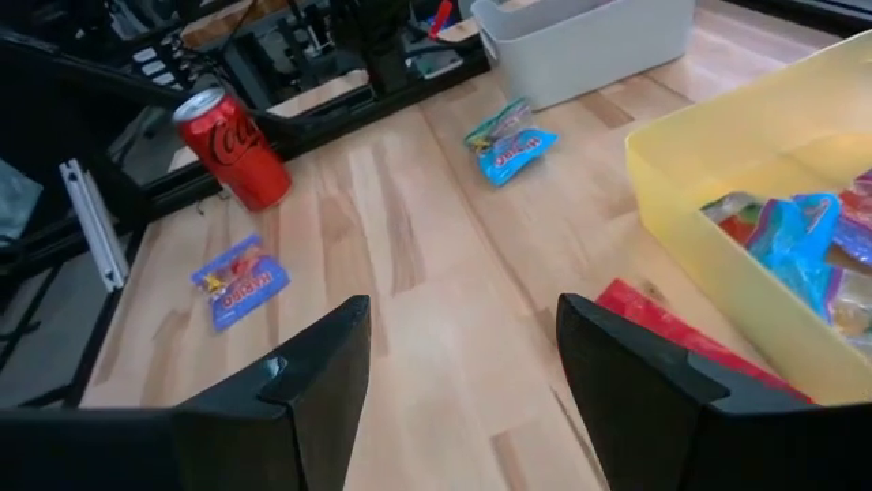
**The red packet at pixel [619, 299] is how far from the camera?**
0.270 m

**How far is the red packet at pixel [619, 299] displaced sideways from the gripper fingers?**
0.102 m right

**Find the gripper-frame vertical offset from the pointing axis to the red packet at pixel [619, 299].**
0.071 m down

